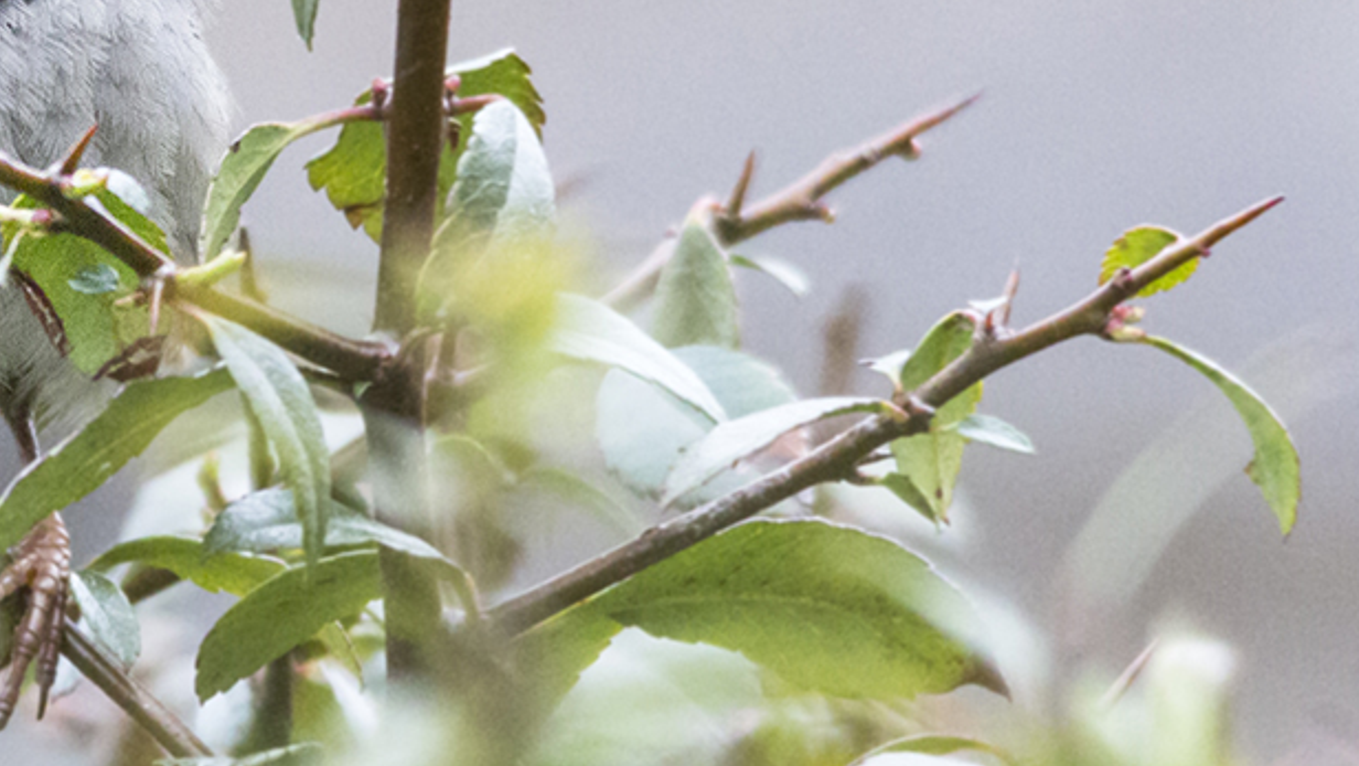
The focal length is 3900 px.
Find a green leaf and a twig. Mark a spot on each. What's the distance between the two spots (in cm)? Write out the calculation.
Green leaf: pixel (788, 610), depth ≈ 29.5 cm
Twig: pixel (861, 431), depth ≈ 28.5 cm
Offset in the image plane ≈ 1.5 cm
Depth offset = 29.5 - 28.5 = 1.0 cm
Straight-line distance = sqrt(offset in the image plane^2 + depth offset^2) = sqrt(1.5^2 + 1.0^2) = 1.8 cm
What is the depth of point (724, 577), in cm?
29.4
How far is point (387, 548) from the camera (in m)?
0.285
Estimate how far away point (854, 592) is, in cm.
29.4
